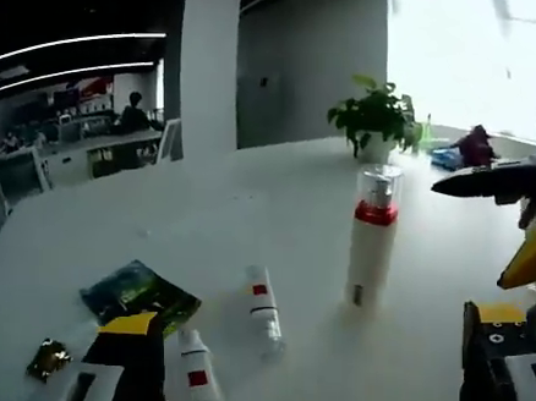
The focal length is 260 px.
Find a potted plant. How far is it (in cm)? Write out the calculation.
Position in the image: (372, 121)
Edge pixels: (346, 100), (401, 139)
Size in the image = sqrt((401 - 346)^2 + (139 - 100)^2) = 67 px
Real size ≈ 26.7 cm
Distance from the camera = focal length * real size / size in the image = 260 * 26.7 / 67 = 103.6 cm
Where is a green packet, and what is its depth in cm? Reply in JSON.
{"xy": [134, 290], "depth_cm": 26.7}
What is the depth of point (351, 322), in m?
0.258
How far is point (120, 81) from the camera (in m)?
4.221
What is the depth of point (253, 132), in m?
3.693
